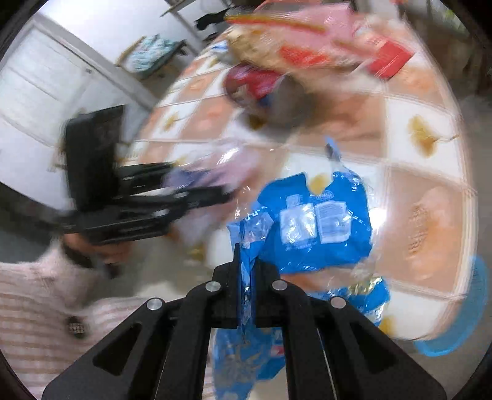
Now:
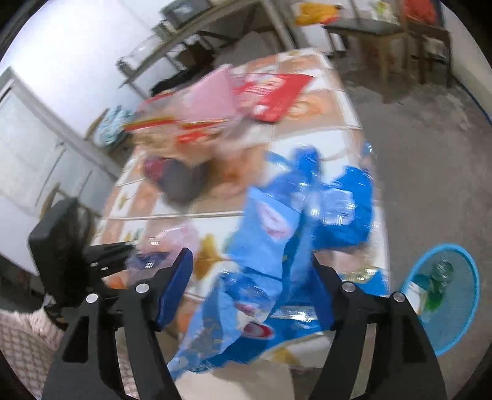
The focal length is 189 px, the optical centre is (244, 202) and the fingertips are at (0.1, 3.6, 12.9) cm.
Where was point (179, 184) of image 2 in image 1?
[284, 107]
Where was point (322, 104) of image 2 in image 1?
[428, 80]
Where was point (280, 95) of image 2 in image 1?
[390, 54]
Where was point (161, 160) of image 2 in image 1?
[264, 73]
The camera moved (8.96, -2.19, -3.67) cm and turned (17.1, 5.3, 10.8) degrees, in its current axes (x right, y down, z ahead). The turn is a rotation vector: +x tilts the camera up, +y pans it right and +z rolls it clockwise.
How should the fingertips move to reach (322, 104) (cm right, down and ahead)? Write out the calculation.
Match in image 1: (428, 80)
Lens distortion: too large to triangulate
Depth ≈ 21.1 cm
Right of the camera ≈ 10.4 cm
Down from the camera ≈ -13.1 cm
Offset = (right, down, depth) − fingertips = (10.4, -13.1, 21.1) − (0.1, 3.6, 12.9) = (10.3, -16.7, 8.2) cm
Would closing now pinch that exact spot? no
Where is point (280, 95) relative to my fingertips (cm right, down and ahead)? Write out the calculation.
Match in image 1: (390, 54)
Lens distortion: too large to triangulate
Depth ≈ 25.1 cm
Right of the camera ≈ 5.6 cm
Down from the camera ≈ -16.4 cm
Offset = (right, down, depth) − fingertips = (5.6, -16.4, 25.1) − (0.1, 3.6, 12.9) = (5.5, -20.0, 12.2) cm
Would closing now pinch that exact spot? no
